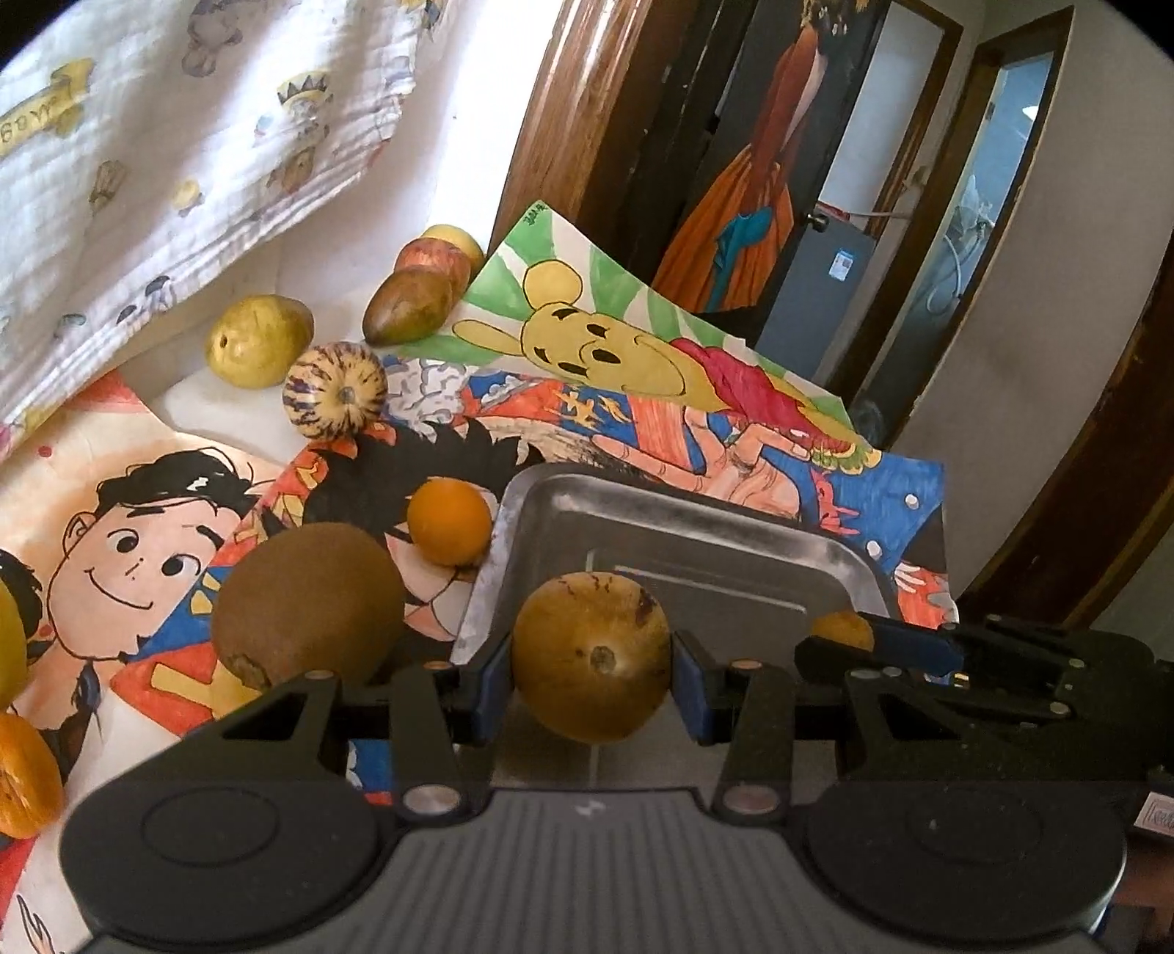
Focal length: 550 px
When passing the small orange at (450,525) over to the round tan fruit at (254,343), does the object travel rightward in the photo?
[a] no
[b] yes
a
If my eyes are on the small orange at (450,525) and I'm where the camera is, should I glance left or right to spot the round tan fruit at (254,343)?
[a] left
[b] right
a
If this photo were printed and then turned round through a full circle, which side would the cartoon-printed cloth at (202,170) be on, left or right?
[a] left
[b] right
a
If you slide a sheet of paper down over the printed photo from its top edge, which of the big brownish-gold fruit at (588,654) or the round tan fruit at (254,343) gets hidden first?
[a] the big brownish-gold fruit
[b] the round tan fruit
b
